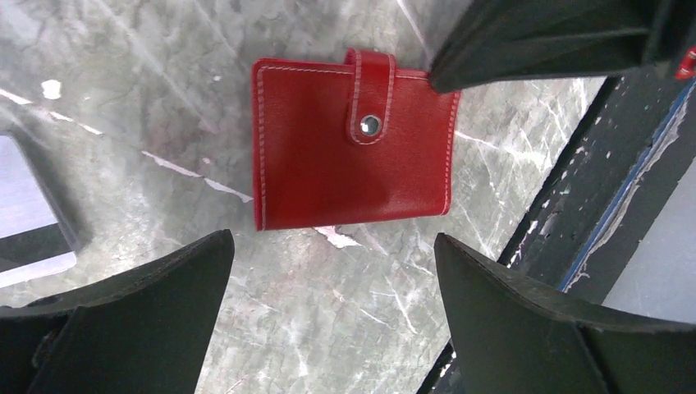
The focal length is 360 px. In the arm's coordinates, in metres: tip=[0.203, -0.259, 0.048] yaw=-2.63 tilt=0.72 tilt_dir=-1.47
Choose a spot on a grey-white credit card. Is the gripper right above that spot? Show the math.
Grey-white credit card: pixel (37, 254)
Going straight down, the gripper lands at: (318, 224)
Error right in the picture ≈ -0.112 m
Error up in the picture ≈ -0.002 m
Picture right, in the arm's axes = (cos(yaw), sin(yaw)) = (cos(-2.63), sin(-2.63)) = (-0.872, -0.490)
Picture up, in the arm's axes = (-sin(yaw), cos(yaw)) = (0.490, -0.872)
Move = error right × picture right + error up × picture up = -0.112 × (-0.872, -0.490) + (-0.002) × (0.490, -0.872) = (0.097, 0.057) m
New position = tip + move = (0.203, -0.259) + (0.097, 0.057) = (0.300, -0.202) m
Distance to move = √(0.097² + 0.057²) = 0.113 m
Lined up (within 0.02 m)? 0.113 ≥ 0.02, so no
